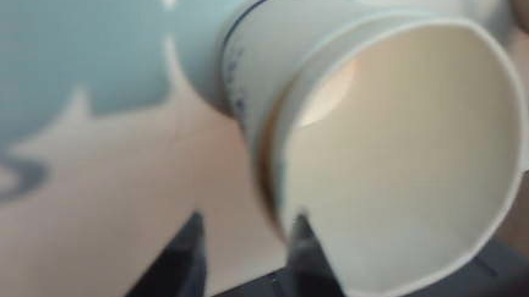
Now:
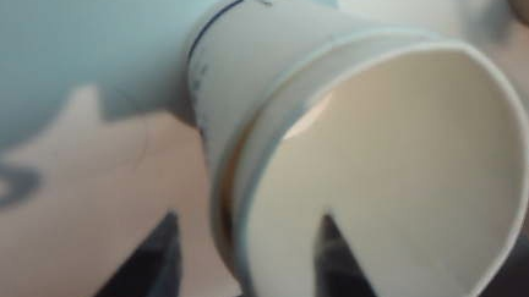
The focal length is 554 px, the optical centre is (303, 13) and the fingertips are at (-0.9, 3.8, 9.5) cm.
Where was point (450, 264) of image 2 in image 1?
[450, 227]
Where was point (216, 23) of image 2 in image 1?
[248, 16]
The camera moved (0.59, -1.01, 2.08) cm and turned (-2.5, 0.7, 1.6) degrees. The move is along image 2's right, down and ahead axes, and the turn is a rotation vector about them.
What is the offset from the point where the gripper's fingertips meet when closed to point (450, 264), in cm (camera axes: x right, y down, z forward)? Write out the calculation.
Same point in image 1: (450, 227)
Lens distortion: small
With the camera's turn undone = (450, 227) rotated by (2.5, -0.7, -1.6) degrees = (446, 195)
Parallax in y = 195 − 264 = -69 px
Pixels from centre = 195 − 13 = 182 px
Depth = (focal length × move down − pixels from centre × move ahead) / parallax = (554 × (-1.01) − 182 × 2.08) / (-69) = (-559.54 − 378.56) / (-69) = -938.1 / (-69) = 13.6 cm
Right of the camera = (x − centre x) × depth / focal length = (450 − 303) × 13.6 / 554 = 3.6 cm
Down from the camera = (y − centre y) × depth / focal length = (264 − 13) × 13.6 / 554 = 6.2 cm
Offset = (right, down, depth) − fingertips = (3.6, 6.2, 13.6) − (-0.9, 3.8, 9.5) = (4.5, 2.4, 4.1) cm
If I closed now, would that point be between the fingertips? no
